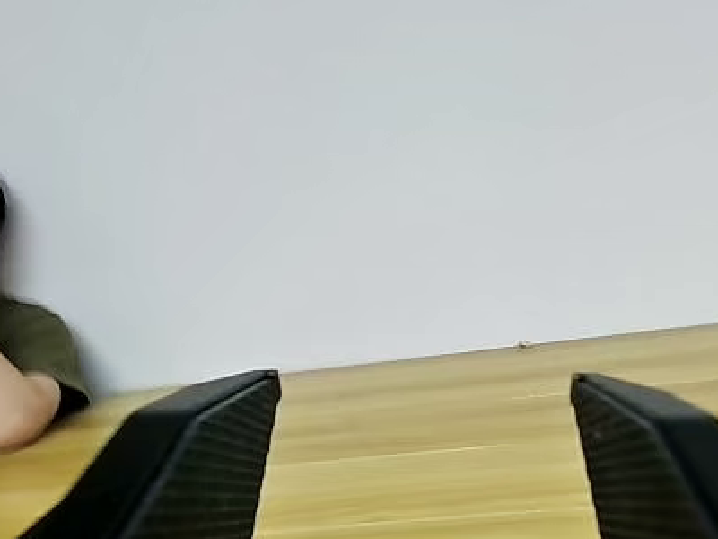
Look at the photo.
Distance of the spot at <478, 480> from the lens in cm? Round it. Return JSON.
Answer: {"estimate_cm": 38}
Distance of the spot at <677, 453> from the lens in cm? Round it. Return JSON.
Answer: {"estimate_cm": 6}
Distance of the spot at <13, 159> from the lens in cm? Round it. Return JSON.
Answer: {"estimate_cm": 83}
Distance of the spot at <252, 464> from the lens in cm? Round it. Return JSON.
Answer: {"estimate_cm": 9}
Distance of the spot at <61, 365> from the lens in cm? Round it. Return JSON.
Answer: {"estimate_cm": 77}
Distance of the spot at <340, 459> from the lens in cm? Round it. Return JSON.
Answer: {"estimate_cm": 45}
